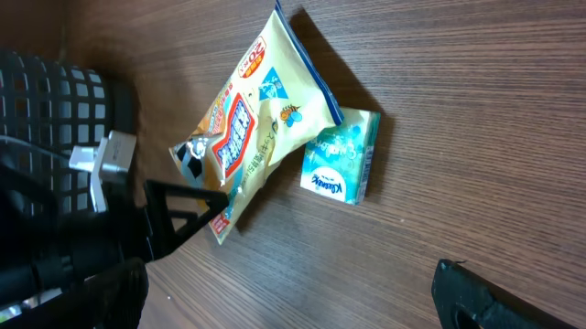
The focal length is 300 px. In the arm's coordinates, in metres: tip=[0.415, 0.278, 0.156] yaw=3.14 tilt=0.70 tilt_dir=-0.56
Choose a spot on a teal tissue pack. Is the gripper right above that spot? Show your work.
Teal tissue pack: pixel (339, 151)
Going straight down, the gripper lands at: (415, 195)
Error right in the picture ≈ -0.052 m
Error up in the picture ≈ 0.033 m
Picture right, in the arm's axes = (cos(yaw), sin(yaw)) = (cos(3.14), sin(3.14)) = (-1.000, 0.002)
Picture up, in the arm's axes = (-sin(yaw), cos(yaw)) = (-0.002, -1.000)
Move = error right · picture right + error up · picture up = -0.052 · (-1.000, 0.002) + 0.033 · (-0.002, -1.000) = (0.052, -0.033) m
Target = tip + move = (0.415, 0.278) + (0.052, -0.033) = (0.467, 0.245) m
Length of the move = √(0.052² + (-0.033)²) = 0.062 m
Lined up (within 0.02 m)? 0.062 ≥ 0.02, so no
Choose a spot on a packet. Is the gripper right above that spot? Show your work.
Packet: pixel (273, 108)
Going straight down, the gripper lands at: (415, 195)
Error right in the picture ≈ -0.103 m
Error up in the picture ≈ 0.068 m
Picture right, in the arm's axes = (cos(yaw), sin(yaw)) = (cos(3.14), sin(3.14)) = (-1.000, 0.002)
Picture up, in the arm's axes = (-sin(yaw), cos(yaw)) = (-0.002, -1.000)
Move = error right · picture right + error up · picture up = -0.103 · (-1.000, 0.002) + 0.068 · (-0.002, -1.000) = (0.103, -0.068) m
Target = tip + move = (0.415, 0.278) + (0.103, -0.068) = (0.518, 0.210) m
Length of the move = √(0.103² + (-0.068)²) = 0.123 m
Lined up (within 0.02 m)? 0.123 ≥ 0.02, so no
